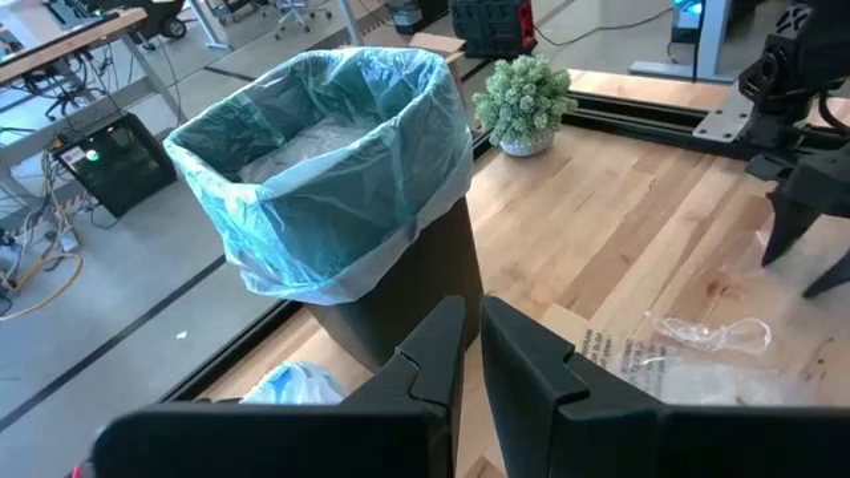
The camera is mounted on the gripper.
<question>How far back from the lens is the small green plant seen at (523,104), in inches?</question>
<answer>around 23.8 in</answer>
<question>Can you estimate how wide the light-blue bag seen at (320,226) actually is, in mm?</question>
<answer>around 212 mm</answer>
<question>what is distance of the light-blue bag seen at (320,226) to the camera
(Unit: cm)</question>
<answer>around 27.3 cm</answer>
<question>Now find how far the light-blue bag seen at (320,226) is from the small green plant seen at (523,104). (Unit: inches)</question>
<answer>around 17.0 in</answer>
